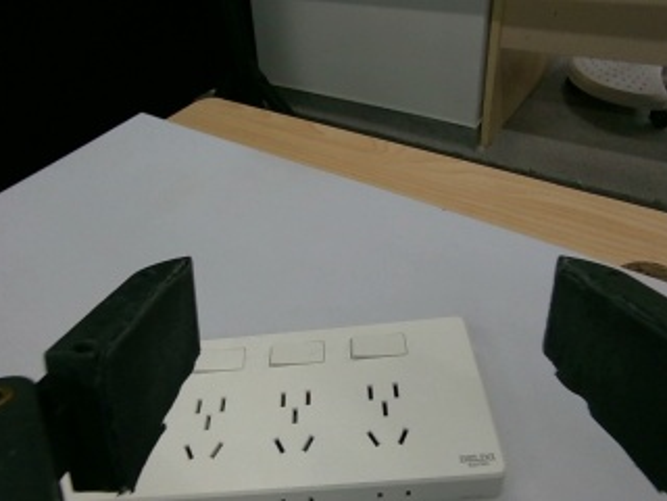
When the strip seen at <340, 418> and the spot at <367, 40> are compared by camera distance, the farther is the spot at <367, 40>.
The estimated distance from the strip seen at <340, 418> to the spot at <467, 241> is 17 cm.
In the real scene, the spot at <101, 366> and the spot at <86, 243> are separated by 36 cm, point to point.
